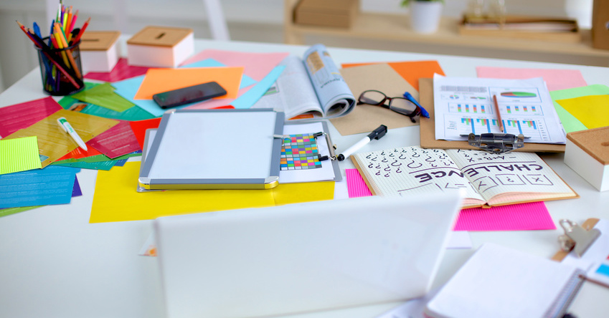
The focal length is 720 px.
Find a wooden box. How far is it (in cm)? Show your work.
Pixel: (523, 29)
Endpoints: (459, 26), (578, 30)
Span in the image = √((578 - 459)² + (30 - 26)²) = 119 px
True span ≈ 31.1 cm
Depth = focal length × true span / span in the image = 720 × 31.1 / 119 = 188.2 cm
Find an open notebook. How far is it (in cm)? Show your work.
Pixel: (461, 174)
Endpoints: (356, 165), (577, 195)
Span in the image = √((577 - 356)² + (195 - 165)²) = 223 px
True span ≈ 30.1 cm
Depth = focal length × true span / span in the image = 720 × 30.1 / 223 = 97.2 cm
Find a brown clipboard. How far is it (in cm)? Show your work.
Pixel: (449, 144)
Endpoints: (422, 117), (564, 151)
Span in the image = √((564 - 422)² + (151 - 117)²) = 146 px
True span ≈ 22.0 cm
Depth = focal length × true span / span in the image = 720 × 22.0 / 146 = 108.5 cm
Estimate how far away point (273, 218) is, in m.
0.72
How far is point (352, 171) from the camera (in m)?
1.01
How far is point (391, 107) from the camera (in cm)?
116.9
